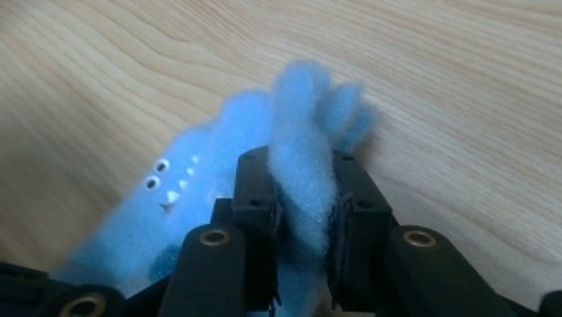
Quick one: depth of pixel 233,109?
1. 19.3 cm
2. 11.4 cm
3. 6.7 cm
2. 11.4 cm
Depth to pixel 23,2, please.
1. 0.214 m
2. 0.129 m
1. 0.214 m
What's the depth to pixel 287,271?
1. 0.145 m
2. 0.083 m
2. 0.083 m
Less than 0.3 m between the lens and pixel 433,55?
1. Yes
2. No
1. Yes
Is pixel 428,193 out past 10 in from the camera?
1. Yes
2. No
2. No
